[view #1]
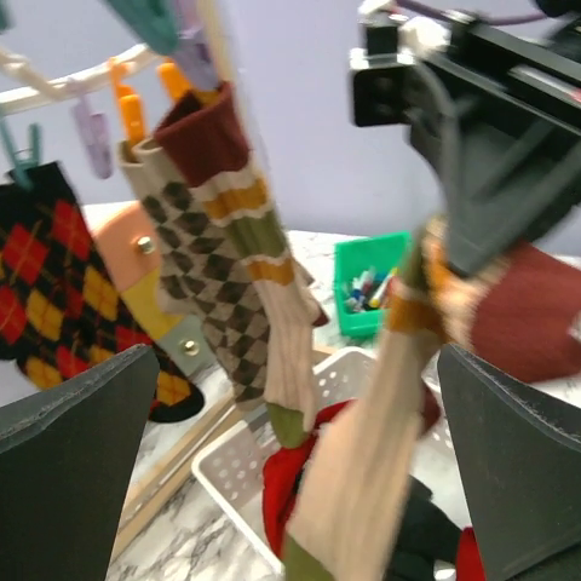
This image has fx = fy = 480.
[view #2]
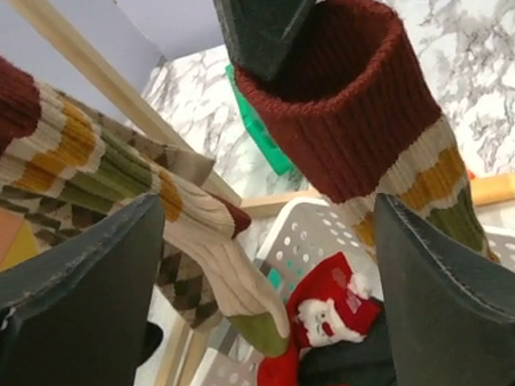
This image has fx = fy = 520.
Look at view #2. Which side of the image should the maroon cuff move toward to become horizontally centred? Left.
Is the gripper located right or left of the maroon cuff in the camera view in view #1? Right.
